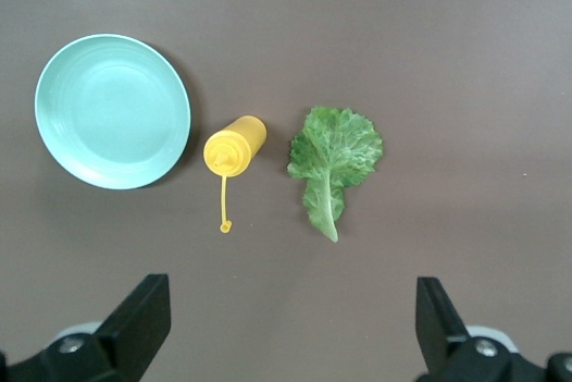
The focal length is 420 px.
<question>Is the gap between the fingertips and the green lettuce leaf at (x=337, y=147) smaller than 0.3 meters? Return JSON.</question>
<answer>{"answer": false}</answer>
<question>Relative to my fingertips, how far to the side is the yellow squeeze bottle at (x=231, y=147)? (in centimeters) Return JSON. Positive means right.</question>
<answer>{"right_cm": -7.8}</answer>
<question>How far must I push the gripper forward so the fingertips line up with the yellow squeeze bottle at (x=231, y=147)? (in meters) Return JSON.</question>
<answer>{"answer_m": 0.251}</answer>
